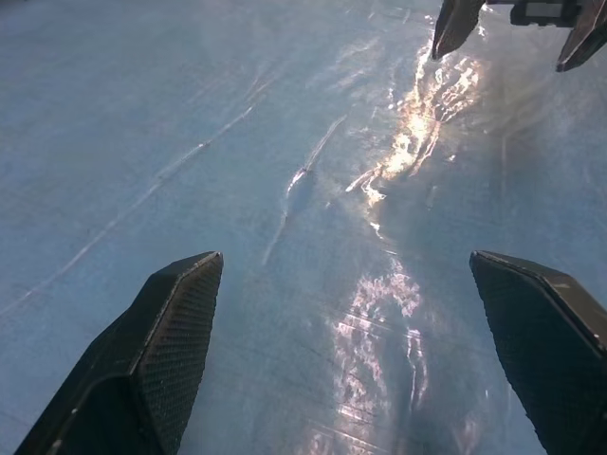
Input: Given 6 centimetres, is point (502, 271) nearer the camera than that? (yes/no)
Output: no
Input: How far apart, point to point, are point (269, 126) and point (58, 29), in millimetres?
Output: 232 millimetres
